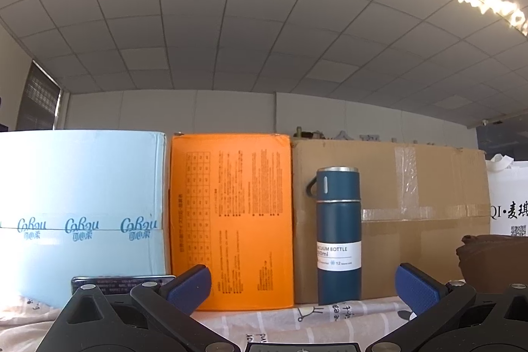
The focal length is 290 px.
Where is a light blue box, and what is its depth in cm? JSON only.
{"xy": [79, 217], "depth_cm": 30.2}
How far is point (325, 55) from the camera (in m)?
2.896
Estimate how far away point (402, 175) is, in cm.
48.6
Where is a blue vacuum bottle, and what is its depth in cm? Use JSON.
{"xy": [338, 236], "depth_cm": 37.7}
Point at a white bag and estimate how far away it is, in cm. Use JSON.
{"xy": [519, 202], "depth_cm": 55.3}
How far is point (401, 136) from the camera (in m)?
4.436
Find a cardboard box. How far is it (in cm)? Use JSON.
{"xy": [417, 217], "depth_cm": 48.1}
